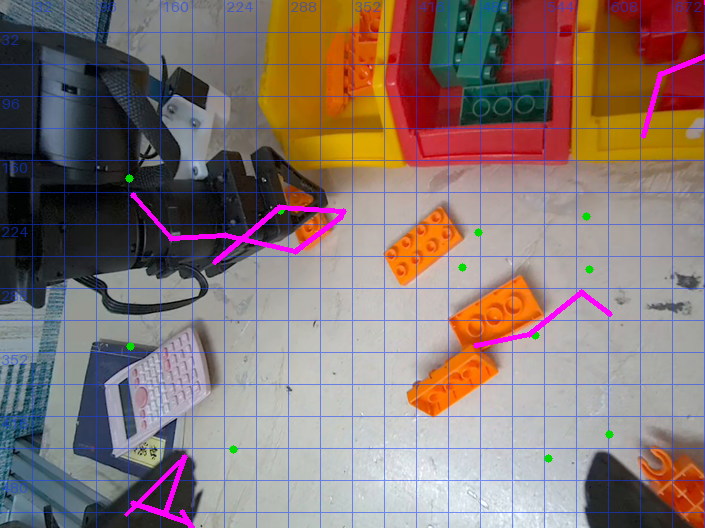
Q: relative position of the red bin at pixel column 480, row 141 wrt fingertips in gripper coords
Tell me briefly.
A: Move 6.8 centimetres right, 2.7 centimetres up and 22.8 centimetres forward.
